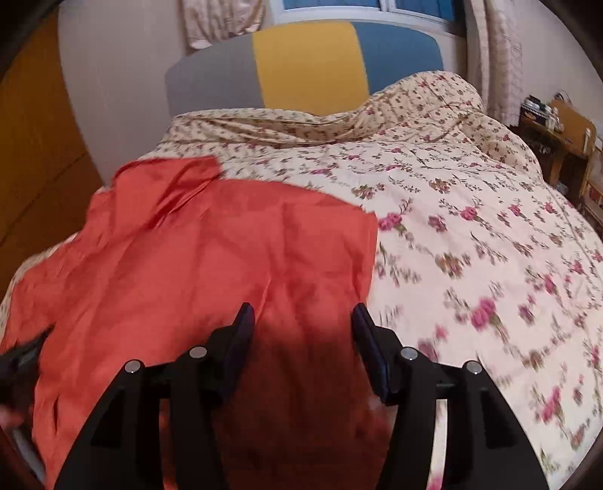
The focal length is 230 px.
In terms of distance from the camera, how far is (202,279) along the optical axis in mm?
145

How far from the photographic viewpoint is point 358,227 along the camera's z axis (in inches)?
6.28

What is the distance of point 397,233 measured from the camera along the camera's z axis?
0.200 metres

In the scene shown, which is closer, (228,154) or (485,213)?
(485,213)

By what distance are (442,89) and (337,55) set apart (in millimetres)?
419

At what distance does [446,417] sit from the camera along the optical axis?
0.090m

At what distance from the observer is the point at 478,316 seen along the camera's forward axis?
13.1cm

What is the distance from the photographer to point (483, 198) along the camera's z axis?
215 mm

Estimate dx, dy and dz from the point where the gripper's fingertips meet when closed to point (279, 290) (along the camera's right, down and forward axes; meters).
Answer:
(-0.014, -0.015, 0.003)

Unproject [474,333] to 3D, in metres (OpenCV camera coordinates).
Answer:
(0.123, 0.057, 0.123)

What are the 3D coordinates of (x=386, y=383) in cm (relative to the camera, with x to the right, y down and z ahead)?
(2.9, 4.4, 6.6)

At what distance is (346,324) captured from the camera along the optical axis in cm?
11.7

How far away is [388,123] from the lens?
2.342 ft

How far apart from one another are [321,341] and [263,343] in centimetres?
3.0

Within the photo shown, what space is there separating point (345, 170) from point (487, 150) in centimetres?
64.4

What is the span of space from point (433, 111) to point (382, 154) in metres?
0.490

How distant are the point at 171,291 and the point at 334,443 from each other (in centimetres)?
13.9

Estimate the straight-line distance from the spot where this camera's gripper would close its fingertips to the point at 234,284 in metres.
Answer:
0.046

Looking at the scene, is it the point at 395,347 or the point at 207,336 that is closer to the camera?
the point at 395,347

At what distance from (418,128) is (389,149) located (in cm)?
38.1

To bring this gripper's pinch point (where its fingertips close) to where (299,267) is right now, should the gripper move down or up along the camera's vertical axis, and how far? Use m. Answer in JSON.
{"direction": "up", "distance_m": 0.028}

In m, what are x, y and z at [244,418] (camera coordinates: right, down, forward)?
(-0.028, 0.081, 0.089)

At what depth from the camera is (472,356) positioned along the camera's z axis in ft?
0.371

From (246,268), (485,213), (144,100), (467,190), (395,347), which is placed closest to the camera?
(395,347)

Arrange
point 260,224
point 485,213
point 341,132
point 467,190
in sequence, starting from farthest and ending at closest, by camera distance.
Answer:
1. point 341,132
2. point 467,190
3. point 485,213
4. point 260,224

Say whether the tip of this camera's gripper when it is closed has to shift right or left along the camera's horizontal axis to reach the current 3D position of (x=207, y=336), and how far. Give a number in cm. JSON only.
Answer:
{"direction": "left", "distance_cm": 5.2}

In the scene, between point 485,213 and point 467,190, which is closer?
point 485,213
